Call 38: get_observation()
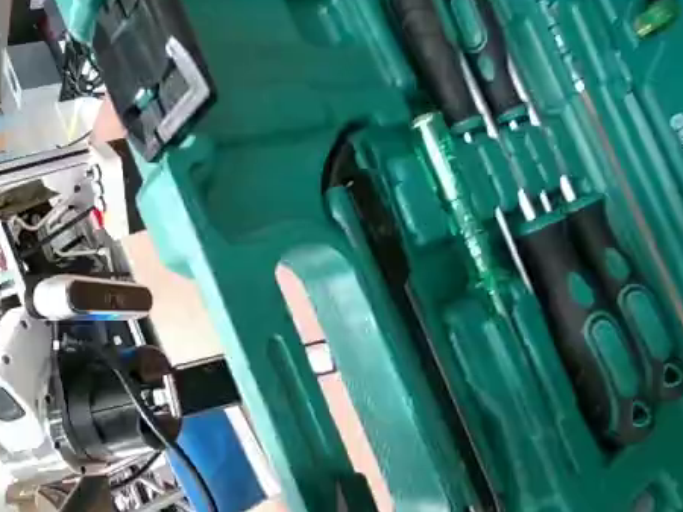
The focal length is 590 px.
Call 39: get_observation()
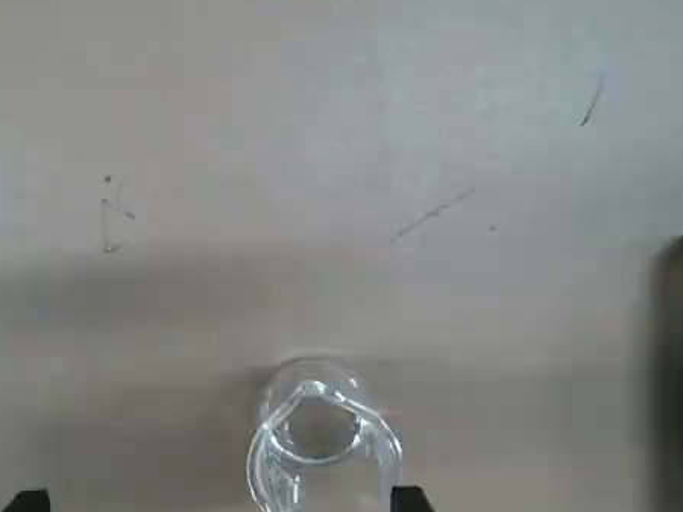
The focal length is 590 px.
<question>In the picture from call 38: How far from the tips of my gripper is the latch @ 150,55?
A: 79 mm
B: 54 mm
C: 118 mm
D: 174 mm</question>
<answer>C</answer>
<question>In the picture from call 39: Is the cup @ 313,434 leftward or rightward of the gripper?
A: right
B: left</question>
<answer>A</answer>
